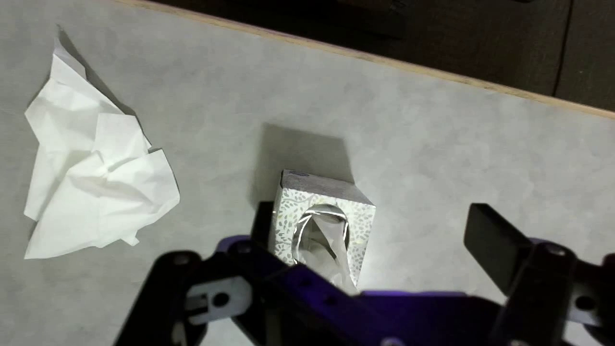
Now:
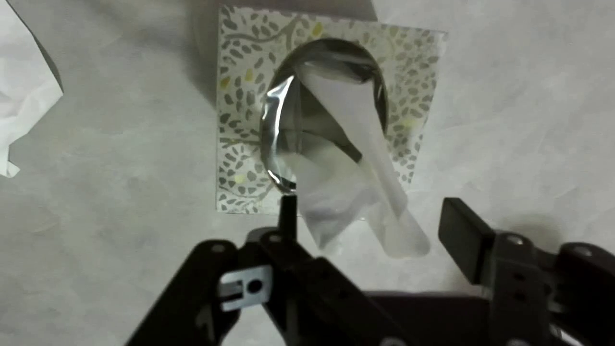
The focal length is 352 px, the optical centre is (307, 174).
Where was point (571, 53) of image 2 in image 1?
[463, 207]
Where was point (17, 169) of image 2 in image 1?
[138, 241]
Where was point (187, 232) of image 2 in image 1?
hidden
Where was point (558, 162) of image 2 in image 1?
[465, 271]
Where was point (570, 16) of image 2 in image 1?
[460, 188]
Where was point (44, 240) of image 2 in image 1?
[136, 289]
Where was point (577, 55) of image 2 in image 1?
[467, 209]
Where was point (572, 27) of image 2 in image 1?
[462, 194]
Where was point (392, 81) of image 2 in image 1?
[352, 223]
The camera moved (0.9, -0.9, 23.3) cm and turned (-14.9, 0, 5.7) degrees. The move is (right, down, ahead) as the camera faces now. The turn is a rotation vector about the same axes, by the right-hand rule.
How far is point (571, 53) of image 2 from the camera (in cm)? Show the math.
In image 1: (463, 207)
Lens distortion: small
With the camera's turn undone = (463, 207) rotated by (14.9, 0, -5.7) degrees = (463, 99)
Shift in x = 463 − 571 = -108 px
Pixels from centre = 463 − 307 = 156 px
Depth = (focal length × move right − pixels from centre × move ahead) ÷ shift = (352 × 0.9 − 156 × 23.3) ÷ (-108) = (316.8 − 3634.8) ÷ (-108) = -3318 ÷ (-108) = 30.7 cm
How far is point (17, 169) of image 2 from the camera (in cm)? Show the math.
In image 1: (138, 241)
Lens distortion: small
With the camera's turn undone = (138, 241) rotated by (14.9, 0, -5.7) degrees = (144, 165)
Shift in x = 144 − 17 = 127 px
Pixels from centre = 144 − 307 = -163 px
Depth = (focal length × move right − pixels from centre × move ahead) ÷ shift = (352 × 0.9 − (-163) × 23.3) ÷ 127 = (316.8 − (-3797.9)) ÷ 127 = 4114.7 ÷ 127 = 32.4 cm
